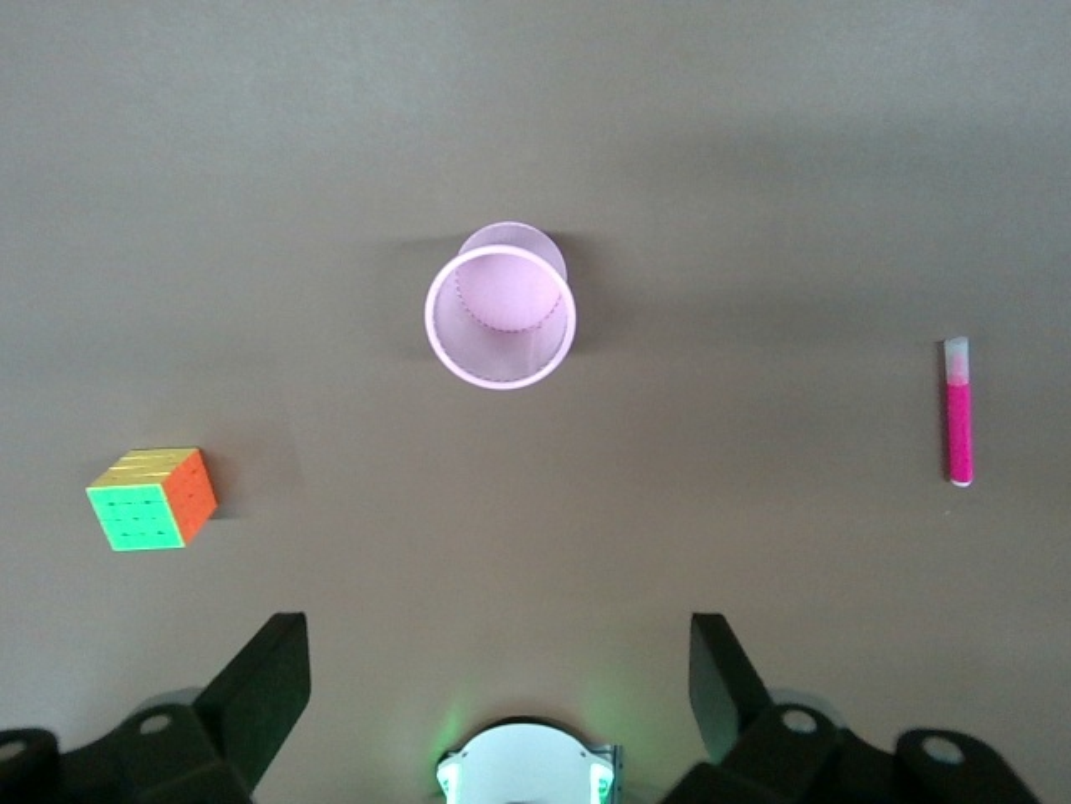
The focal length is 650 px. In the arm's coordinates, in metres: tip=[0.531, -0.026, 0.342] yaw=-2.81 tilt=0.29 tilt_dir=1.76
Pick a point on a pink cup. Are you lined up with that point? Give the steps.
Pink cup: at (499, 310)
Spot straight below the gripper: (541, 337)
Offset right in the picture ≈ -0.032 m
Offset up in the picture ≈ 0.010 m
Picture right, in the arm's axes = (cos(yaw), sin(yaw)) = (cos(-2.81), sin(-2.81)) = (-0.946, -0.326)
Picture up, in the arm's axes = (-sin(yaw), cos(yaw)) = (0.326, -0.946)
Move = offset right × picture right + offset up × picture up = -0.032 × (-0.946, -0.326) + 0.010 × (0.326, -0.946) = (0.034, 0.001) m
Target = tip + move = (0.531, -0.026) + (0.034, 0.001) = (0.565, -0.025) m
Distance to move = √(0.034² + 0.001²) = 0.034 m
Lined up (within 0.02 m)? 0.034 ≥ 0.02, so no
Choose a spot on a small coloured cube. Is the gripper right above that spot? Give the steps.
Small coloured cube: at (154, 498)
Spot straight below the gripper: (541, 337)
Offset right in the picture ≈ -0.298 m
Offset up in the picture ≈ -0.120 m
Picture right, in the arm's axes = (cos(yaw), sin(yaw)) = (cos(-2.81), sin(-2.81)) = (-0.946, -0.326)
Picture up, in the arm's axes = (-sin(yaw), cos(yaw)) = (0.326, -0.946)
Move = offset right × picture right + offset up × picture up = -0.298 × (-0.946, -0.326) + (-0.120) × (0.326, -0.946) = (0.243, 0.211) m
Target = tip + move = (0.531, -0.026) + (0.243, 0.211) = (0.774, 0.185) m
Distance to move = √(0.243² + 0.211²) = 0.322 m
Lined up (within 0.02 m)? 0.322 ≥ 0.02, so no
